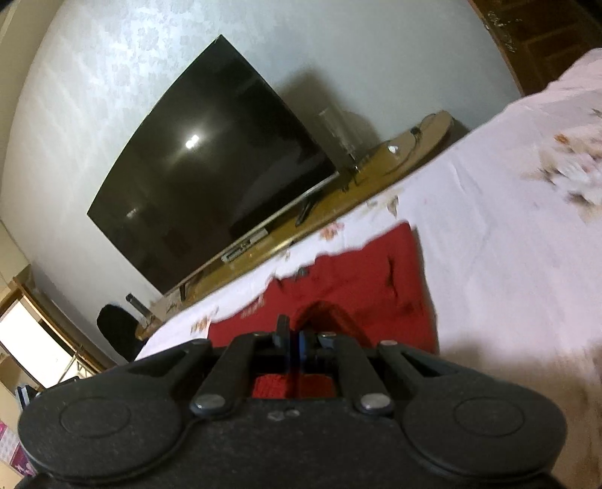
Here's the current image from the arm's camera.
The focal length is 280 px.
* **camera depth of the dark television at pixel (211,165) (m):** 1.021
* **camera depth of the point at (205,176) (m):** 1.050
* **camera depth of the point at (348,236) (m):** 0.527
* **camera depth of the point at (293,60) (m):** 0.971
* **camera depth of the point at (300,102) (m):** 1.072
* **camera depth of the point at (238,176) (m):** 1.037
